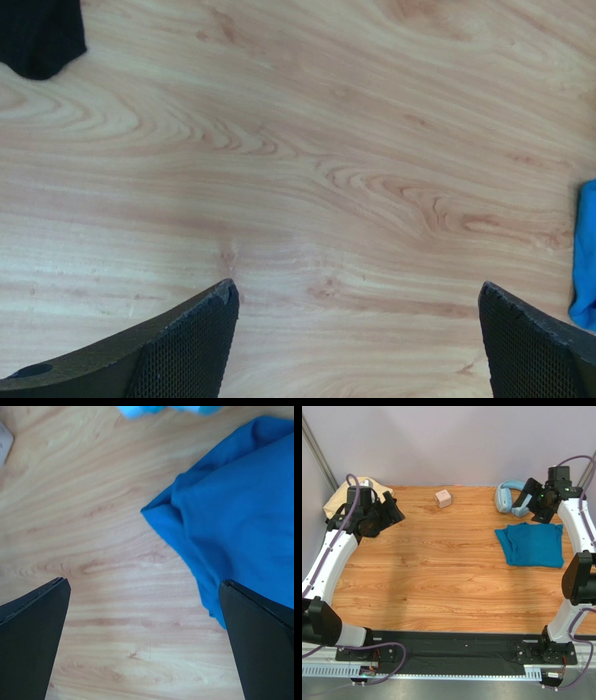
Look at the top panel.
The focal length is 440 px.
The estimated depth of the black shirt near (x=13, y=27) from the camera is ten inches.
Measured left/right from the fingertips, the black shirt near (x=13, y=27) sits eight inches to the left.
